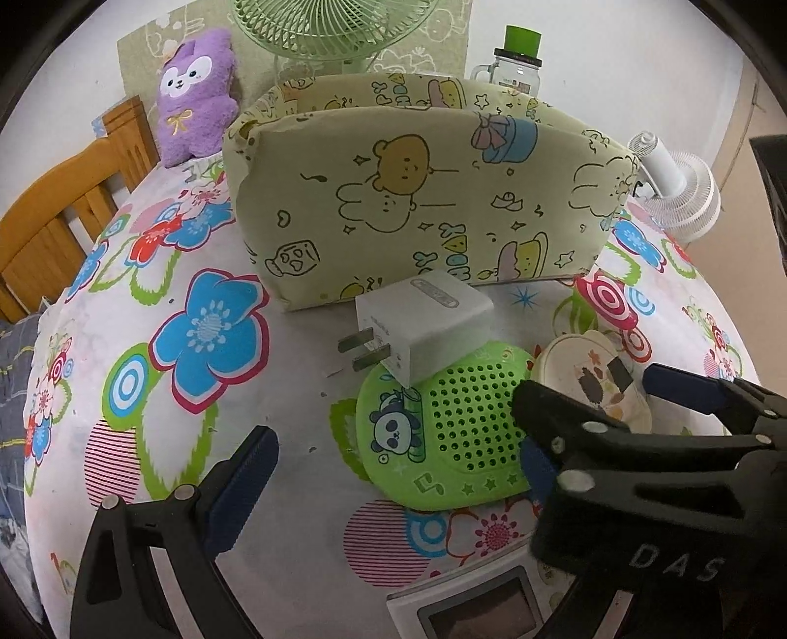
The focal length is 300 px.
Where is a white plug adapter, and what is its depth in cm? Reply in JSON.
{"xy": [422, 326], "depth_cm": 11.1}
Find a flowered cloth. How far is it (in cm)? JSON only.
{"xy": [206, 338], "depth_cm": 14.3}
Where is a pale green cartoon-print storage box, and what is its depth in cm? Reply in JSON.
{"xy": [418, 196], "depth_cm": 10.4}
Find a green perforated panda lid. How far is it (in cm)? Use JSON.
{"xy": [442, 433], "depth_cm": 11.6}
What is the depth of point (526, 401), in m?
0.10
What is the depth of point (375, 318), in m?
0.12
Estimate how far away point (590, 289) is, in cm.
17.6
